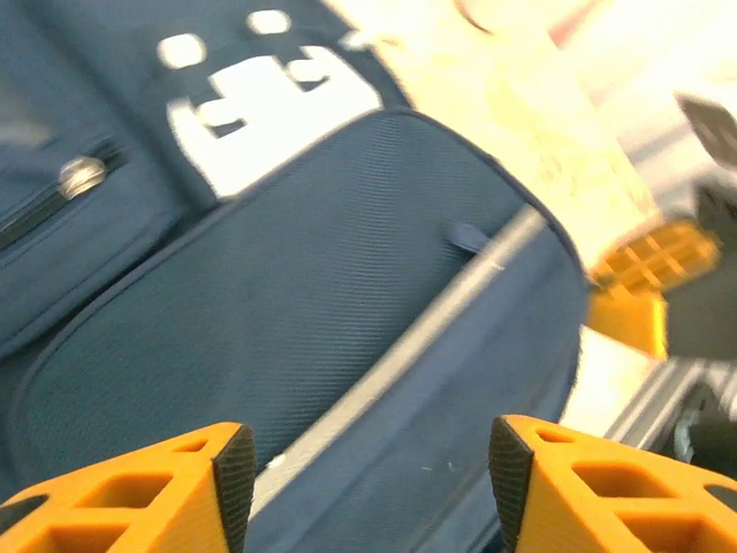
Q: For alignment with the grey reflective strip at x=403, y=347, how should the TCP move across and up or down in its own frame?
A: right by 1.4 centimetres, down by 4.8 centimetres
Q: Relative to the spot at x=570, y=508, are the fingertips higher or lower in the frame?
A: higher
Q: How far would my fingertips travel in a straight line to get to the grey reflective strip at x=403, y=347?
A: 11.4 centimetres
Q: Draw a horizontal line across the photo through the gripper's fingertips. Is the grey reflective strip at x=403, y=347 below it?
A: no
